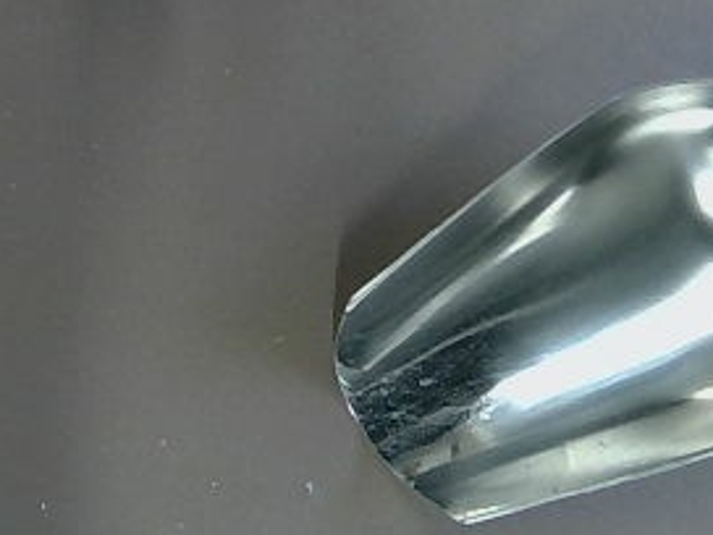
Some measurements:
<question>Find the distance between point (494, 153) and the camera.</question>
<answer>15.0 inches, roughly.</answer>
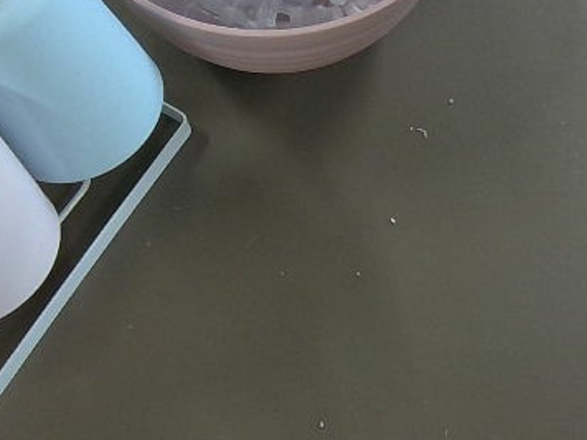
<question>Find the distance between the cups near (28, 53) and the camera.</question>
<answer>10.8 inches, roughly.</answer>
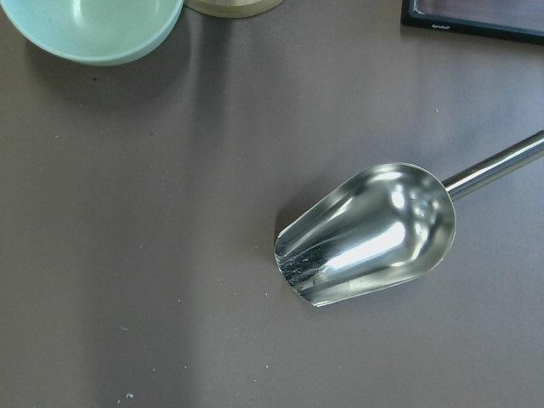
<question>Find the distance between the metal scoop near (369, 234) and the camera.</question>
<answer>14.0 inches, roughly.</answer>
